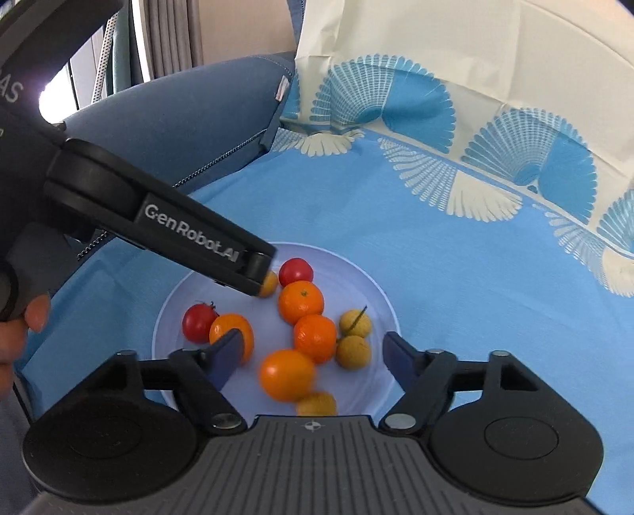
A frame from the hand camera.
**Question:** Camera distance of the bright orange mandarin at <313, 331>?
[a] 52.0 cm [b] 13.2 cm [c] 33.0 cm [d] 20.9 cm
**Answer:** [d]

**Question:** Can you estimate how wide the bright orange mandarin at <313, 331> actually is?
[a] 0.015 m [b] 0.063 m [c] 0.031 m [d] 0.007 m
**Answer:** [c]

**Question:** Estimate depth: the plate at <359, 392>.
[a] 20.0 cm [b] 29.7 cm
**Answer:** [a]

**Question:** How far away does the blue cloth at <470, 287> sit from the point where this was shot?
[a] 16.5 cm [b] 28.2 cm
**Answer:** [b]

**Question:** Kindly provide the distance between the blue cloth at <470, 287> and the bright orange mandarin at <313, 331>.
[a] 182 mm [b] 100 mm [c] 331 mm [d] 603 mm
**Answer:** [a]

